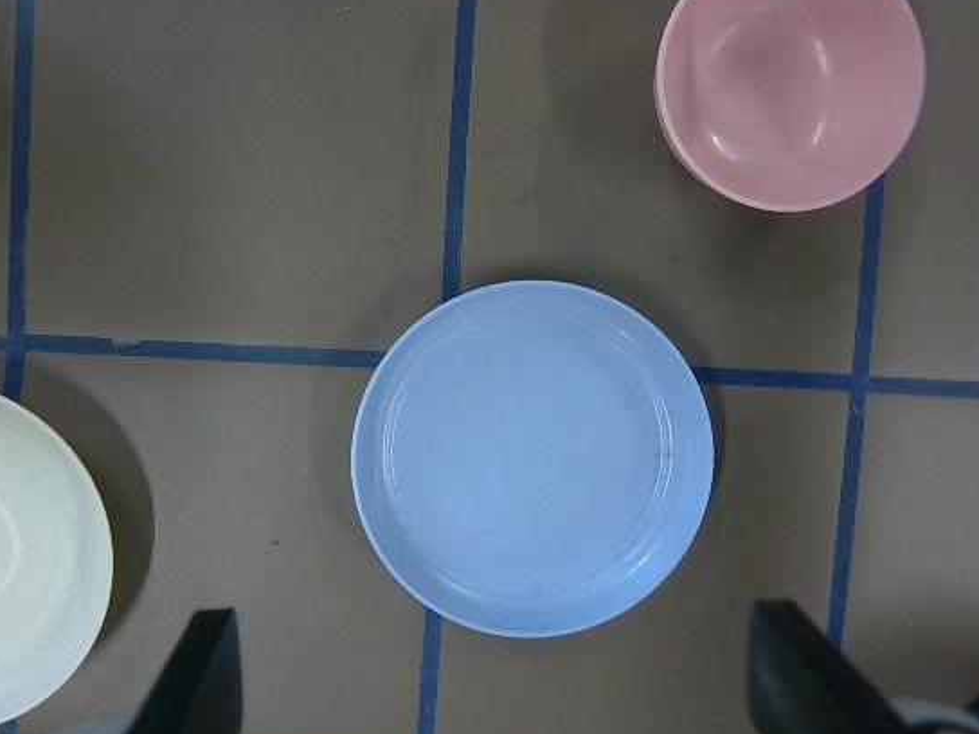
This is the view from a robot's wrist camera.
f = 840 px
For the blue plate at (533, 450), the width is 8.0 inches.
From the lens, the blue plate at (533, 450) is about 19.1 inches away.
